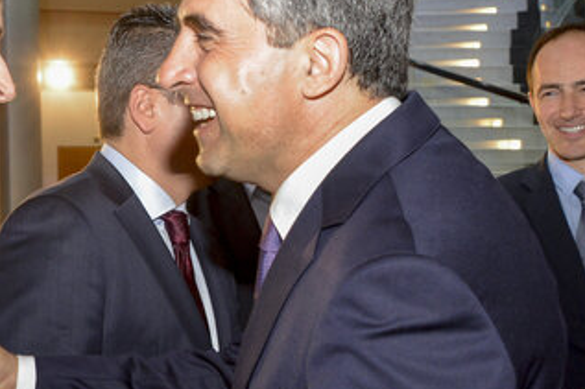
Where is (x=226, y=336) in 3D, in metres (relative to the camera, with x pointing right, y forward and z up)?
(-0.16, 2.75, -0.35)

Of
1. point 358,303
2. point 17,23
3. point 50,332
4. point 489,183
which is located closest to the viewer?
point 358,303

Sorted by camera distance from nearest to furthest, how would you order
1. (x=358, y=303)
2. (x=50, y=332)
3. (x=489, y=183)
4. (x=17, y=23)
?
(x=358, y=303), (x=489, y=183), (x=50, y=332), (x=17, y=23)

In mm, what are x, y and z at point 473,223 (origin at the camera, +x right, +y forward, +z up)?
(209, 1349, -36)

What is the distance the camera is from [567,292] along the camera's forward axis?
3566mm

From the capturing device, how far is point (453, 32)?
11966 millimetres

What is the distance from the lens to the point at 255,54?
1534mm

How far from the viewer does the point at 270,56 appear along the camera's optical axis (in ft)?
5.01

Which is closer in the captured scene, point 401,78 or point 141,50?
point 401,78

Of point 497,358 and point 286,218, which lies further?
point 286,218

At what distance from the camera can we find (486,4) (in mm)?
12443

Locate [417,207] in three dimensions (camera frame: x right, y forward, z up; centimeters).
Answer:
(15, 135, -2)

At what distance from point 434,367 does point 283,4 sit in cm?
55

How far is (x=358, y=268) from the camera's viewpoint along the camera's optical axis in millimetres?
1262

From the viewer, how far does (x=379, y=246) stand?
130 cm

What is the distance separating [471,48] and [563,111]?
797cm

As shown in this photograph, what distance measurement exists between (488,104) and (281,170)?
8945 millimetres

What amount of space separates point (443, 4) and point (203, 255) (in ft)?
32.7

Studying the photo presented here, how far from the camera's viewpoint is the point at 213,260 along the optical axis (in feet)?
9.68

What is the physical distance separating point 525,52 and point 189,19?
404 inches

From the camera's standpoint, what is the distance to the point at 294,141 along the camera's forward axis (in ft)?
5.09

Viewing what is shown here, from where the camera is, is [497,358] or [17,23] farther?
[17,23]

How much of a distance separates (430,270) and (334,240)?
0.16m
